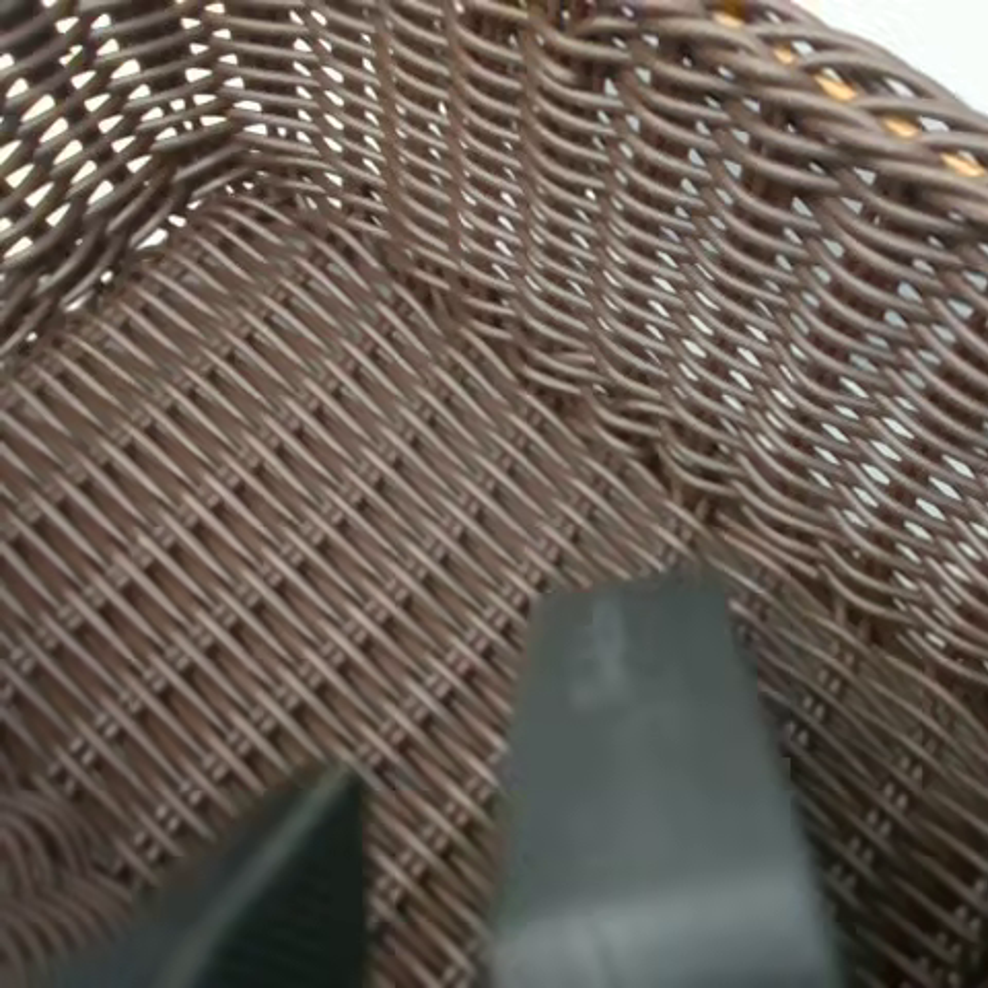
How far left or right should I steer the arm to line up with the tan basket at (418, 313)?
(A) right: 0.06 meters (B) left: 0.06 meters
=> B
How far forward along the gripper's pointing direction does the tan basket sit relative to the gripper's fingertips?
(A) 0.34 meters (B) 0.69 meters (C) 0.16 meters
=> C
